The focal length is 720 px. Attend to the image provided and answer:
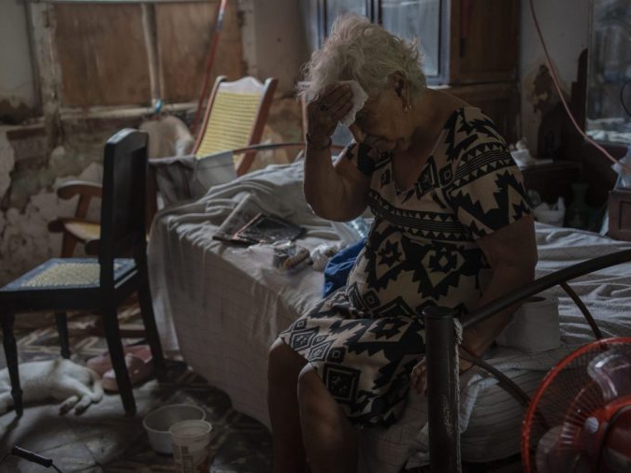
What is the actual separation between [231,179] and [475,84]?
1.29 meters

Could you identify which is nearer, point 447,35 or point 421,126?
point 421,126

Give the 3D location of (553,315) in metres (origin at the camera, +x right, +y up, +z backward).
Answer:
(0.52, -0.17, -1.54)

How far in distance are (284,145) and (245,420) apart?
52.0 inches

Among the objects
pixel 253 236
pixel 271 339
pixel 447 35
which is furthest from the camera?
pixel 447 35

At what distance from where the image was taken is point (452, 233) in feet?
5.07

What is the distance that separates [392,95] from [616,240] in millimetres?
1270

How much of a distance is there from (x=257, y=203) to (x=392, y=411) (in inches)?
62.9

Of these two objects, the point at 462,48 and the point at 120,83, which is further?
the point at 120,83

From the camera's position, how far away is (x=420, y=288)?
5.16 ft

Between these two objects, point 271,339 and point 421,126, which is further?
point 271,339

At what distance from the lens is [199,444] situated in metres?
1.97

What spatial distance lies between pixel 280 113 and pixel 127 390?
98.9 inches

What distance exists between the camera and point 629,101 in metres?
3.01

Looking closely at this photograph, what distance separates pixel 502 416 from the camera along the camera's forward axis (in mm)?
1465

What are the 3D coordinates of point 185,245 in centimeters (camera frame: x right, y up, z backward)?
(-51, -4, -284)

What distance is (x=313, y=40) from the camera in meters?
4.59

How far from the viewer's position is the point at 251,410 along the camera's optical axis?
2.42 m

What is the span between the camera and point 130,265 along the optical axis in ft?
9.24

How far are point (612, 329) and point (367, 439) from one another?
2.09 ft

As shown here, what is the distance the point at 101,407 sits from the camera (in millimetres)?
2707

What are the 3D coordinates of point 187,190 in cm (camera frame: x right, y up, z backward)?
(-58, 21, -326)

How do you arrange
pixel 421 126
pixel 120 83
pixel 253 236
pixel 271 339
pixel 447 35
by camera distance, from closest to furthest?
pixel 421 126 → pixel 271 339 → pixel 253 236 → pixel 447 35 → pixel 120 83
